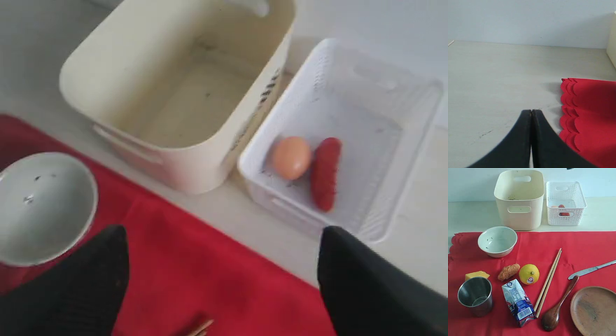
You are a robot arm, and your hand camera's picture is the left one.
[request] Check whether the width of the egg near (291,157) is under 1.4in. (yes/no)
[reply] No.
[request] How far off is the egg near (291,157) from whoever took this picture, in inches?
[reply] 15.6
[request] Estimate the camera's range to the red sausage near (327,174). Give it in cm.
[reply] 39.5
